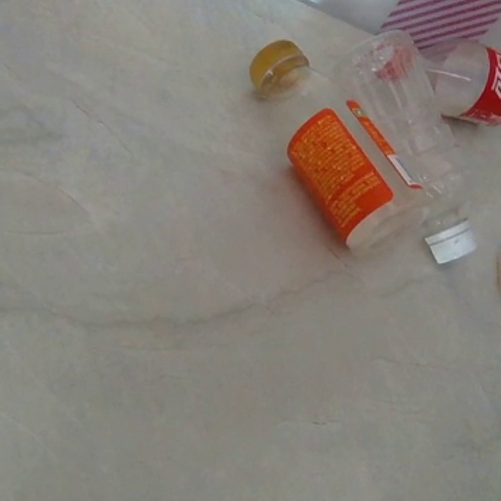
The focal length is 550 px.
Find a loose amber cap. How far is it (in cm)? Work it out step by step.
Pixel: (277, 66)
Opposite edges: (250, 80), (303, 53)
Size in pixels = sqrt((303 - 250)^2 + (80 - 53)^2) = 59 px
Actual size ≈ 4.1 cm
Depth = focal length * actual size / size in pixels = 550 * 4.1 / 59 = 38.2 cm
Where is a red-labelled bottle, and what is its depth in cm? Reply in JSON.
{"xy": [480, 80], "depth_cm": 44.4}
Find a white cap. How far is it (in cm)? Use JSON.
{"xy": [449, 242], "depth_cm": 38.0}
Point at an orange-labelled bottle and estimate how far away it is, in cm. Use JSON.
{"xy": [341, 175], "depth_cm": 33.8}
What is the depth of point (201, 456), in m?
0.277
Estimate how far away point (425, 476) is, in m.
0.317
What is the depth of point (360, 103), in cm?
37.1
